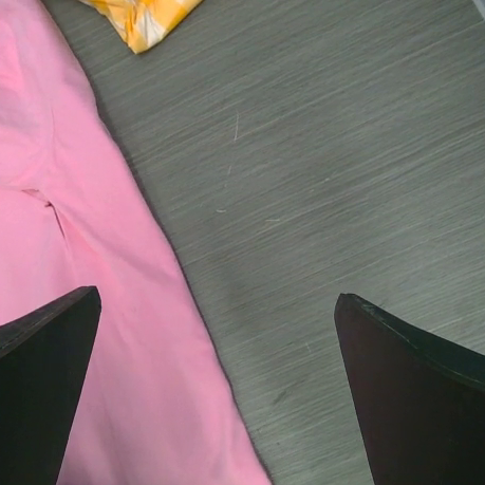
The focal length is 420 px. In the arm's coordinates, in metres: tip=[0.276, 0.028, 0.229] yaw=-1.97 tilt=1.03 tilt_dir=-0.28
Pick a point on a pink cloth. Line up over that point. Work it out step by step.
Pink cloth: at (34, 211)
Spot straight below the gripper: (265, 309)
Gap right in the image: about -0.214 m
Gap up in the image: about 0.088 m
Image right, in the arm's axes = (cos(yaw), sin(yaw)) = (cos(-1.97), sin(-1.97)) = (-0.389, -0.921)
Image up, in the arm's axes = (-sin(yaw), cos(yaw)) = (0.921, -0.389)
Move = gap right * image right + gap up * image up = -0.214 * (-0.389, -0.921) + 0.088 * (0.921, -0.389) = (0.164, 0.163) m
New position = tip + move = (0.276, 0.028) + (0.164, 0.163) = (0.440, 0.191) m
Length of the move = sqrt(0.164^2 + 0.163^2) = 0.231 m
Lined up already (within 0.02 m)? 0.231 >= 0.02, so no
